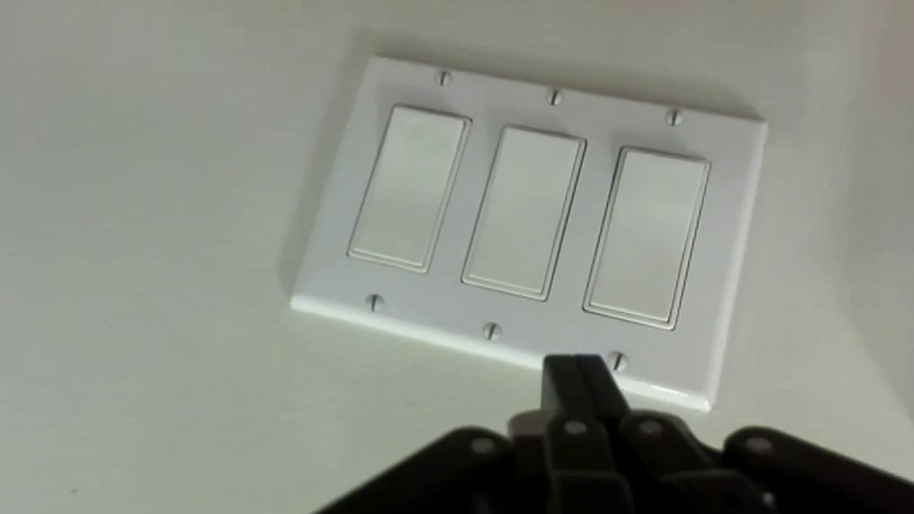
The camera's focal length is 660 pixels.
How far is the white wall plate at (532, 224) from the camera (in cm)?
25.3
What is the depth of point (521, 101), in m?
0.266
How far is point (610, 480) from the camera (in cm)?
10.4
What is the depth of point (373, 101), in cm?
27.2
